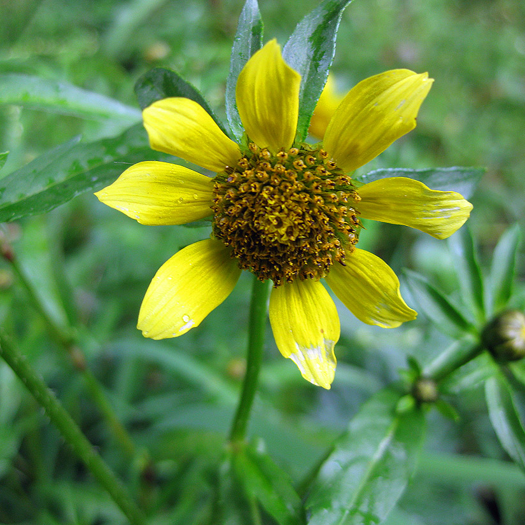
Operator: Quick check: how far is the flower stem located at (252, 357) from the green leaf located at (51, 98)?
Robot: 4.8 cm
Operator: Would you say the green leaf located at (51, 98) sits under 3.7 cm away from the camera?
Robot: No
Operator: Is the separation between the yellow petal located at (159, 193) and the camera under 10 cm?
Robot: Yes
Operator: From the camera, how far is the narrow green leaf located at (433, 177)?
Robot: 8.4 cm
